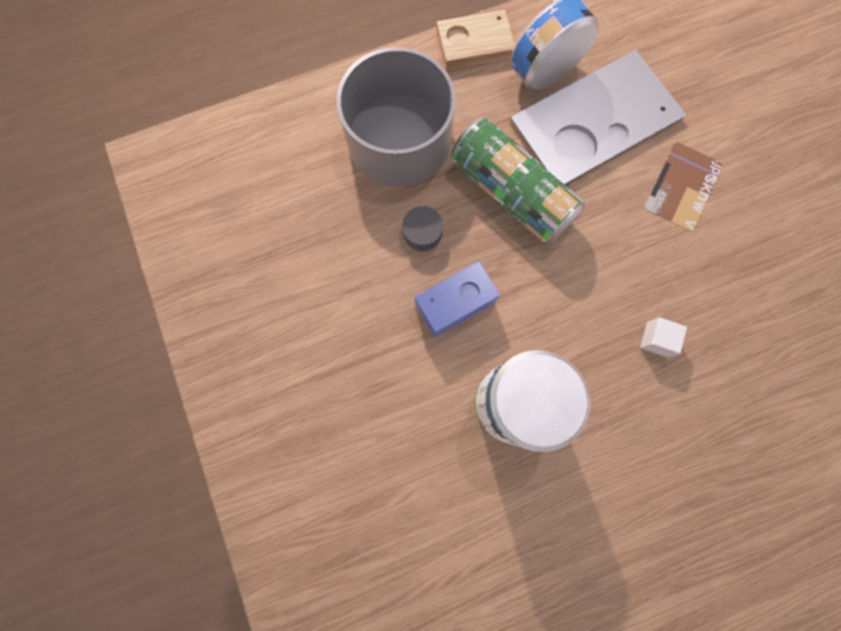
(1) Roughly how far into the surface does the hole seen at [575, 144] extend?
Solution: 0.7 cm.
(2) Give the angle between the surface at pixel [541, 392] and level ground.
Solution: 0°.
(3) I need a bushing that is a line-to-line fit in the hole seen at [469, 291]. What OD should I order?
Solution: 1.9 cm.
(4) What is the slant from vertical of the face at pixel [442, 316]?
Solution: 90°.
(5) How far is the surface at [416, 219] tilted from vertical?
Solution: 90°.
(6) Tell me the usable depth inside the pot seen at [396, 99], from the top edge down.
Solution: 6.4 cm.
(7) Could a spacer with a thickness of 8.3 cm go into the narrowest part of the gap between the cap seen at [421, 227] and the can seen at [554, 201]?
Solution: No.
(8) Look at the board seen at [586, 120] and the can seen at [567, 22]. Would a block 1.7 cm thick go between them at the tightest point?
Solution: No.
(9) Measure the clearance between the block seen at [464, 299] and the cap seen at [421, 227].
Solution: 4.1 cm.
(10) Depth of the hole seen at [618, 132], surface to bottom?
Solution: 0.5 cm.
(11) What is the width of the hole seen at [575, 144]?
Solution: 4.6 cm.
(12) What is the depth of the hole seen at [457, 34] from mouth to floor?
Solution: 0.6 cm.
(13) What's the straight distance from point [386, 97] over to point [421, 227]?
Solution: 16.1 cm.
